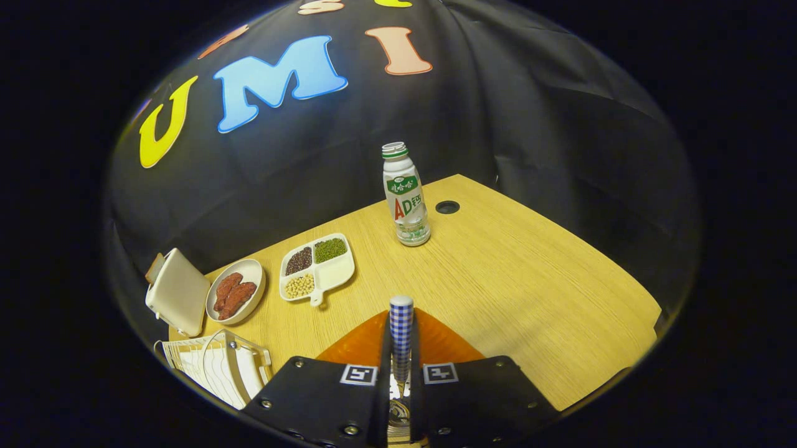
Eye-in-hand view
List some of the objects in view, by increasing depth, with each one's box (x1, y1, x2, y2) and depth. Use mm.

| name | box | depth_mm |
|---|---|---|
| white plastic bottle | [382, 142, 431, 246] | 275 |
| white divided plate | [279, 233, 355, 307] | 320 |
| white bowl | [205, 259, 267, 325] | 363 |

